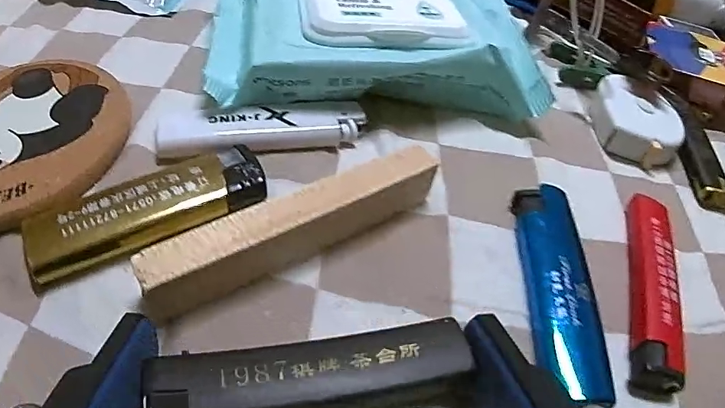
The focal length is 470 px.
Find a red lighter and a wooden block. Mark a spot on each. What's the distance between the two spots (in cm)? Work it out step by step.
Red lighter: pixel (655, 293), depth ~ 11.7 cm
Wooden block: pixel (288, 232), depth ~ 12.3 cm
Difference in the image plane ~ 11.7 cm
Depth difference = 12.3 - 11.7 = 0.6 cm
Straight-line distance = sqrt(difference in the image plane**2 + depth difference**2) = sqrt(11.7**2 + 0.6**2) = 11.7 cm
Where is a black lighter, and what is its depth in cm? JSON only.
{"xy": [307, 381], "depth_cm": 9.8}
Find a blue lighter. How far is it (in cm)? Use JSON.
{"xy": [563, 289], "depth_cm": 12.2}
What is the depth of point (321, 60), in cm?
16.4
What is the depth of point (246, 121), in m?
0.165
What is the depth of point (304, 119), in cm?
16.8
